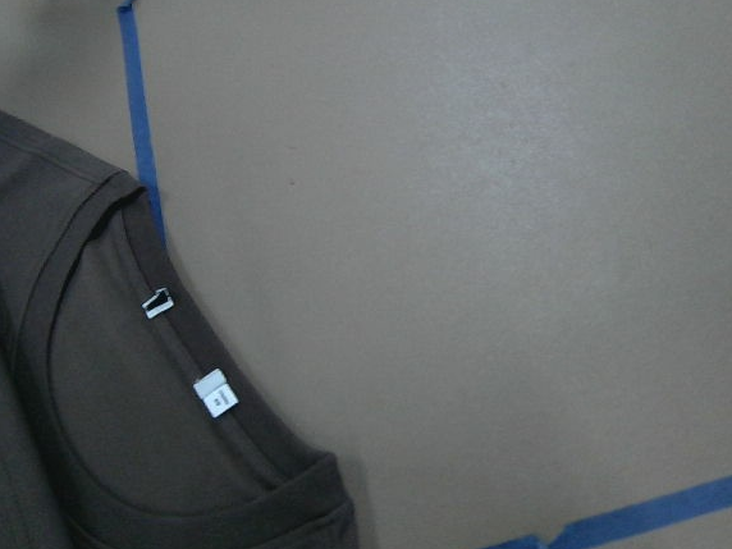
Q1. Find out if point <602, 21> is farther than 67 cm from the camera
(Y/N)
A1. N

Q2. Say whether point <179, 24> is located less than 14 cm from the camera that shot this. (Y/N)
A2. N

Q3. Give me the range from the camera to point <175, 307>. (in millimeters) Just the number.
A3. 280

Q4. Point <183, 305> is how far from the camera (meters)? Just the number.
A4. 0.280

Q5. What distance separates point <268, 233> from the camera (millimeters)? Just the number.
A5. 288

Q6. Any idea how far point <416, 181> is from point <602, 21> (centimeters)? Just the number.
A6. 13.0

